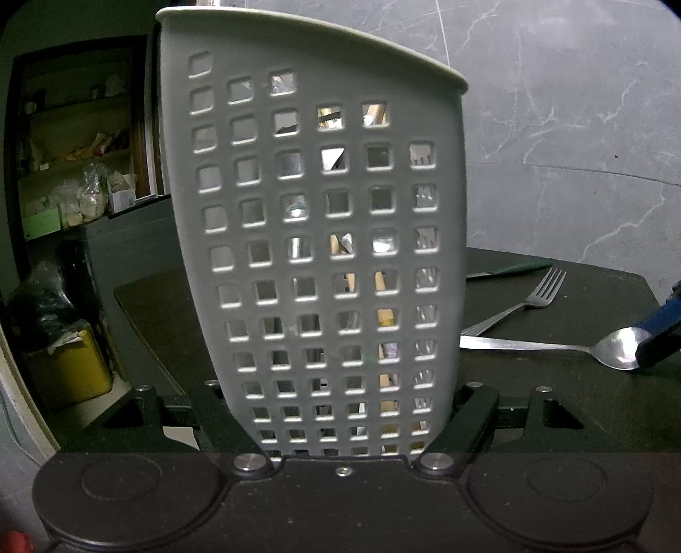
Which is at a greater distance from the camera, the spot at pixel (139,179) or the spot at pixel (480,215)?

The spot at pixel (139,179)

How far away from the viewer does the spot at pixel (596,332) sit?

19.7 cm

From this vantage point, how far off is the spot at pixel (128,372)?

104.3 cm

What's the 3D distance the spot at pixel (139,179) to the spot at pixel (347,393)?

199.4 cm

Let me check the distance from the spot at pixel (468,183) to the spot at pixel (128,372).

130.0 cm

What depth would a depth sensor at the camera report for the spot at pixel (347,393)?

8.8 cm

